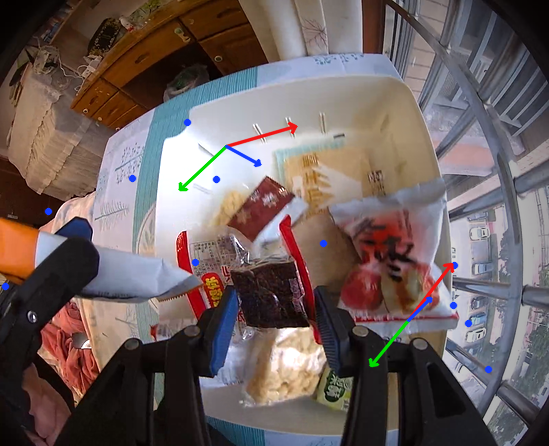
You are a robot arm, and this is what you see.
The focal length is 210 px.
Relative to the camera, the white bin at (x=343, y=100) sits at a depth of 17.0 centimetres.
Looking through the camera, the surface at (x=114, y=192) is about 33.8 centimetres away.
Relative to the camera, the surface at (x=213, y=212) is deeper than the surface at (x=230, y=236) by 12.7 centimetres.
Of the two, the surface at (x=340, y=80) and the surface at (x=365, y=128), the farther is the surface at (x=365, y=128).
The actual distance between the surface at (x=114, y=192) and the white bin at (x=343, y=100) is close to 44.3 centimetres.
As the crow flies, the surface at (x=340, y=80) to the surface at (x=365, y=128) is 8.0 centimetres.
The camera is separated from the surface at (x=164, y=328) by 14.4 centimetres.
